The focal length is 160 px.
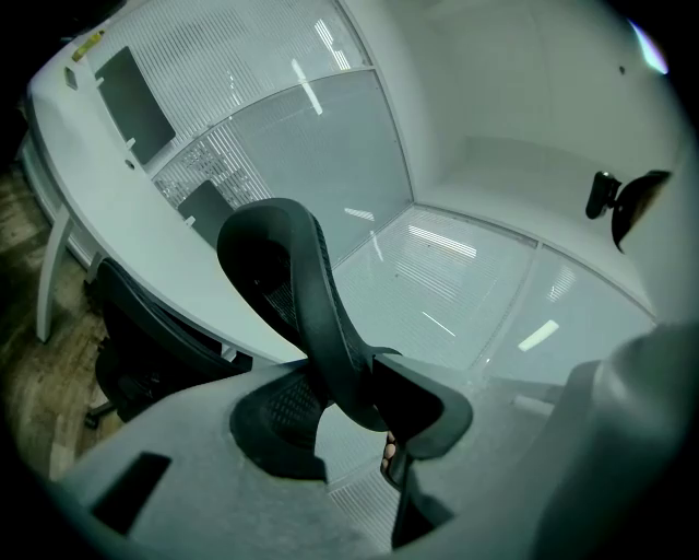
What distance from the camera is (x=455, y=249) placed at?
3.473ft

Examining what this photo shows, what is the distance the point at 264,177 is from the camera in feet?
2.720

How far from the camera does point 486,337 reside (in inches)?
26.18

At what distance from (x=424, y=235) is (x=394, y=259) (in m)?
0.344

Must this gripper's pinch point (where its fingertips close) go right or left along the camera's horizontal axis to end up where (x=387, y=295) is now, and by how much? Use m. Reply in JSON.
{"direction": "right", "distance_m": 0.235}

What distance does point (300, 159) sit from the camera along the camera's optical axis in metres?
0.886

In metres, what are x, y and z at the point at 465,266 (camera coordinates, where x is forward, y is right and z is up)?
(0.951, 0.762, 0.076)

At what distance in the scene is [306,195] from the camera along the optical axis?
3.355ft

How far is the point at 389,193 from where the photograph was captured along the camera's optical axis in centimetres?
138.7

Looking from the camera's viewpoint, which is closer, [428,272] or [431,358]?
[431,358]

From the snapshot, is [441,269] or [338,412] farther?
[441,269]

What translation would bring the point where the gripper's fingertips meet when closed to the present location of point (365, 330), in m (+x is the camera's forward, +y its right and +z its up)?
(0.847, 0.086, -0.264)

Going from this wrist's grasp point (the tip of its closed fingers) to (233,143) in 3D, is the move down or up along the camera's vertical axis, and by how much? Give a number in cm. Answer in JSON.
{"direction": "up", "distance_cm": 78.9}

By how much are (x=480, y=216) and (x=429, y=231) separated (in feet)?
1.552

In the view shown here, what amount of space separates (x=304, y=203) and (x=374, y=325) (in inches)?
35.89

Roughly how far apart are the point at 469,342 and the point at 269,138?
1.554 meters

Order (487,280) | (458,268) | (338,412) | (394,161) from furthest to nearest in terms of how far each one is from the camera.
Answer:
(394,161) → (458,268) → (487,280) → (338,412)

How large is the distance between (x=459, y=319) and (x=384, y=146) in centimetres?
139.5

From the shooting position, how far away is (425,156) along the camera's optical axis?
4.539 ft

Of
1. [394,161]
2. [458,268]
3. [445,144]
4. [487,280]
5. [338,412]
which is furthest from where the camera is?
[445,144]

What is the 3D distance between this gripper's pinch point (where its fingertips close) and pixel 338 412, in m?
0.882

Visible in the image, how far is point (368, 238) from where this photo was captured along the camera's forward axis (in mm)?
1486

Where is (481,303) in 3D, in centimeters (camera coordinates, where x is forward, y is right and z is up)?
(77.7, 73.8, -14.4)

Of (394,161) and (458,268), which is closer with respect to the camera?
(458,268)

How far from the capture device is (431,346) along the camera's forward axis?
2.492 feet

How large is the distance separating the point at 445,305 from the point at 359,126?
135.6 cm

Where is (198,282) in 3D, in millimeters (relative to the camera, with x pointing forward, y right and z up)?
(518, -600, -19)
